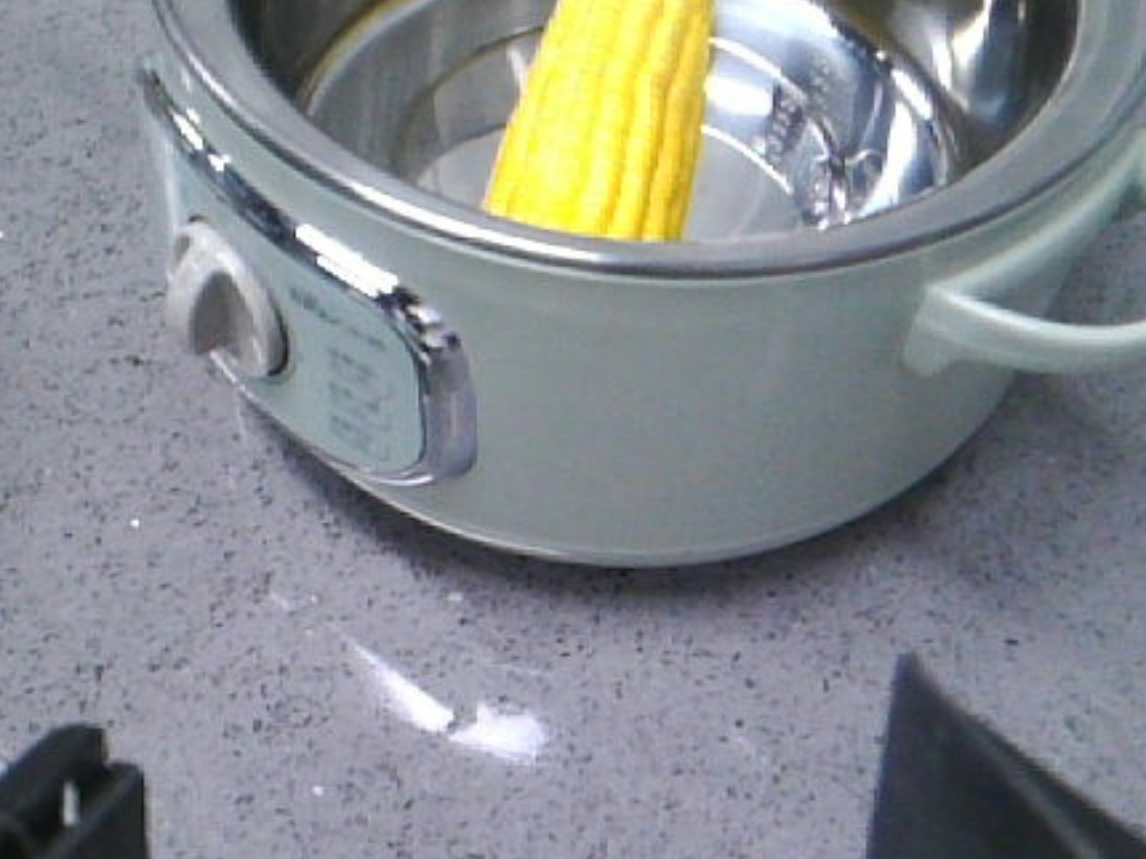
Which way would a fan aimed from the corn at the knob push the air, right or left as seen by the camera?
left
Which way would a fan aimed from the knob at the corn push the air, right or left as seen by the camera?
right
